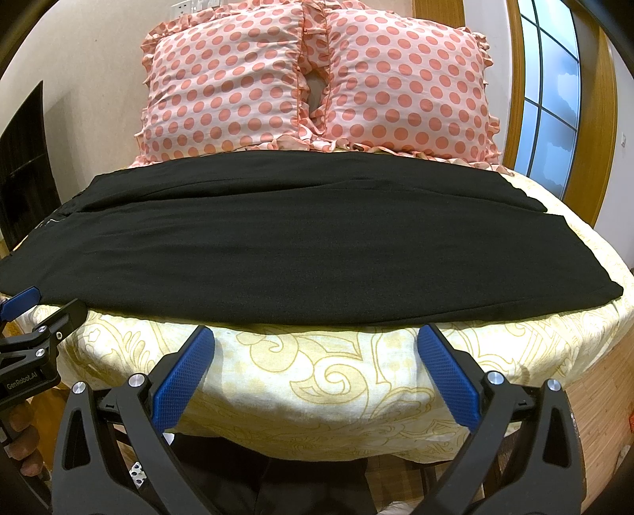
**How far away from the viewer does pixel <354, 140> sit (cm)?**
45.3

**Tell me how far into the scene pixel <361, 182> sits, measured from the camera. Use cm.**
25.5

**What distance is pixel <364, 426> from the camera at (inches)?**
3.9

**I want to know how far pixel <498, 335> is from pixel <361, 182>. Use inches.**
7.9

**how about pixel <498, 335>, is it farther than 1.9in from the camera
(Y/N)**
Y

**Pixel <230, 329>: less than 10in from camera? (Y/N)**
Y

